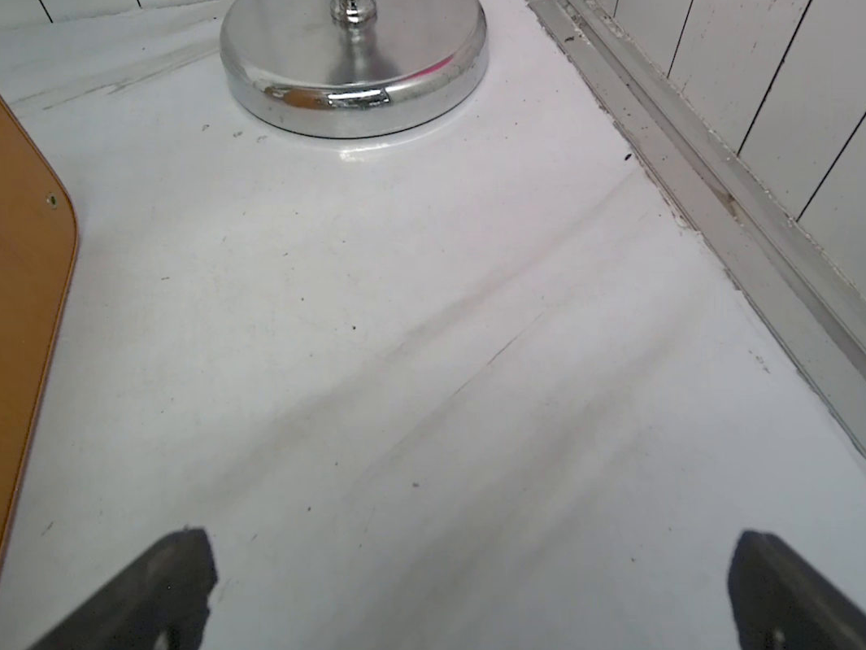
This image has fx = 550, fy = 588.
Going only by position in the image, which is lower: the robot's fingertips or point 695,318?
The robot's fingertips are lower in the image.
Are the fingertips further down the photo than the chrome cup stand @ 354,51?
Yes.
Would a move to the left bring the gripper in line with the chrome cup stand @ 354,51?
yes
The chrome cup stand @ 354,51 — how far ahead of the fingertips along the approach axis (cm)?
Depth-wise, along the approach, the chrome cup stand @ 354,51 lies in front of the fingers by 24.1 cm.
